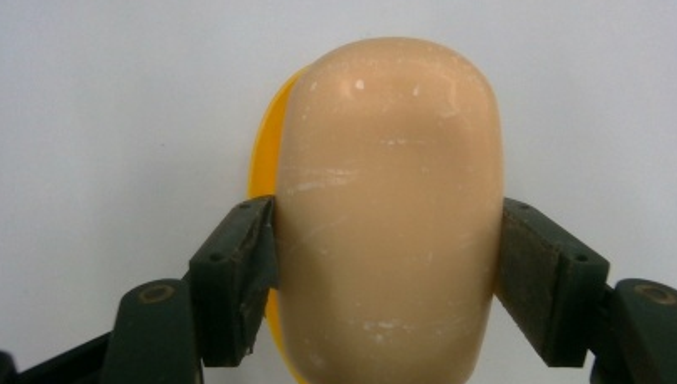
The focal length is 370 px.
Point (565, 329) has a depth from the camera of 7 cm.
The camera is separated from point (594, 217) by 18 cm.
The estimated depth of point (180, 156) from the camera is 18 cm.
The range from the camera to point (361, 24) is 19 cm.
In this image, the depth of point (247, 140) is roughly 18 cm.
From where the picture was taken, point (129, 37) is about 19 cm away.
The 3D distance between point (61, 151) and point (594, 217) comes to 27 cm.
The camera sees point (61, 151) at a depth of 18 cm.
